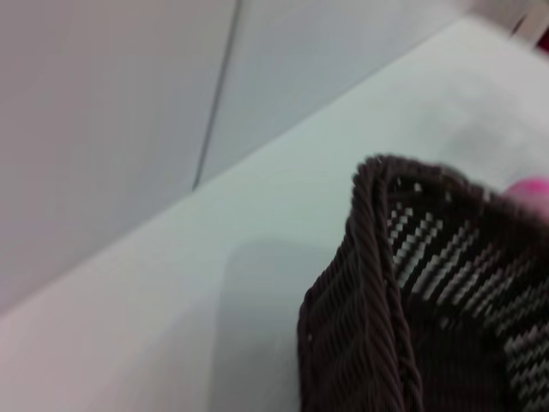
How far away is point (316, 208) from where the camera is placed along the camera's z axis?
1.481ft

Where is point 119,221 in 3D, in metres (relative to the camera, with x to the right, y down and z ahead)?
(-0.103, 0.009, 0.361)

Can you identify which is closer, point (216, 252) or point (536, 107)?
point (216, 252)

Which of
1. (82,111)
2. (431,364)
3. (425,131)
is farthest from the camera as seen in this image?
(425,131)

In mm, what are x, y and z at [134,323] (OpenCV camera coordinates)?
(-87, 74, 340)

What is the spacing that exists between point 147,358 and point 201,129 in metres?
0.160

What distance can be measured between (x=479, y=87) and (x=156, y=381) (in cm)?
54.5

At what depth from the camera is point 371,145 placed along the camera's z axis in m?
0.529

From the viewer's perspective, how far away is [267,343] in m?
0.355

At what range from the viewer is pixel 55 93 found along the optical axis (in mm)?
247

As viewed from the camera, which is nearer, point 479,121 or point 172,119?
point 172,119

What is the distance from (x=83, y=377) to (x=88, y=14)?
8.00 inches

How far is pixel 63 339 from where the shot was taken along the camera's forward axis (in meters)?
0.322

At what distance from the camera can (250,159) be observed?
46.9 centimetres

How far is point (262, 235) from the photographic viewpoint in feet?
1.364

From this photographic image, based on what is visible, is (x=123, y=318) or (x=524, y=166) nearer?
(x=123, y=318)

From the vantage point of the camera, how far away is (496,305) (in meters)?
0.401

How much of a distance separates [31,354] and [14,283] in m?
0.043

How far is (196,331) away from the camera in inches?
13.68

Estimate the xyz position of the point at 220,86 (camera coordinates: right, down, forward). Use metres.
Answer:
(-0.033, -0.084, 0.360)

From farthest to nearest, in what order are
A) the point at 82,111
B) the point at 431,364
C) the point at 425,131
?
1. the point at 425,131
2. the point at 431,364
3. the point at 82,111

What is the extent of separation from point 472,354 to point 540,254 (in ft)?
0.292

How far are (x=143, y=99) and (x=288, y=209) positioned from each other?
0.178m
